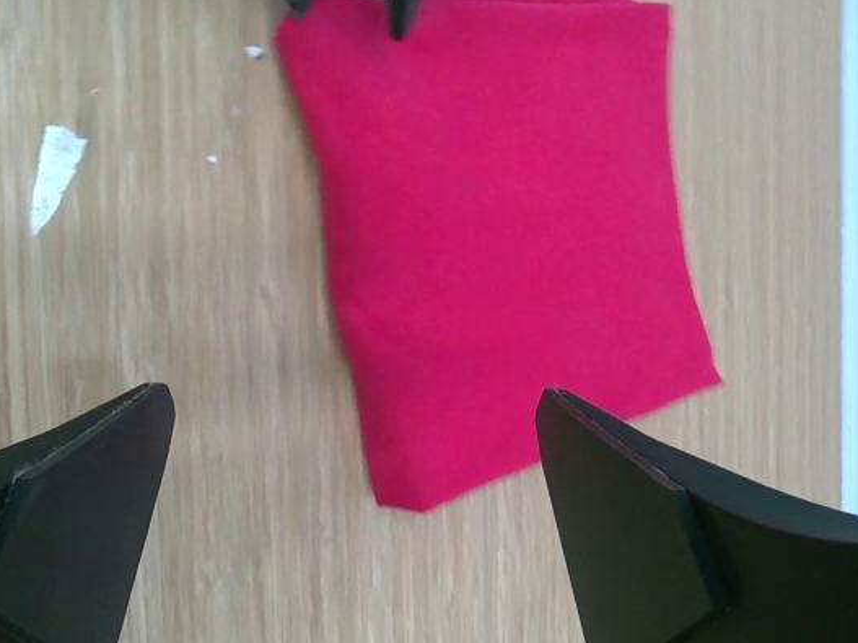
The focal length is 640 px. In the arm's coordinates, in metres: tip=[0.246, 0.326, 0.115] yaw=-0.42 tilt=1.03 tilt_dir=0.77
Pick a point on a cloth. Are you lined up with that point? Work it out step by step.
Cloth: pixel (508, 264)
Where the gripper would land if it went straight down: (210, 388)
Error right in the picture ≈ 0.124 m
Error up in the picture ≈ 0.053 m
Picture right, in the arm's axes = (cos(yaw), sin(yaw)) = (cos(-0.42), sin(-0.42)) = (0.913, -0.408)
Picture up, in the arm's axes = (-sin(yaw), cos(yaw)) = (0.408, 0.913)
Move = error right × picture right + error up × picture up = 0.124 × (0.913, -0.408) + 0.053 × (0.408, 0.913) = (0.135, -0.002) m
New position = tip + move = (0.246, 0.326) + (0.135, -0.002) = (0.381, 0.324) m
Distance to move = √(0.135² + (-0.002)²) = 0.135 m
Lined up (within 0.02 m)? 0.135 ≥ 0.02, so no
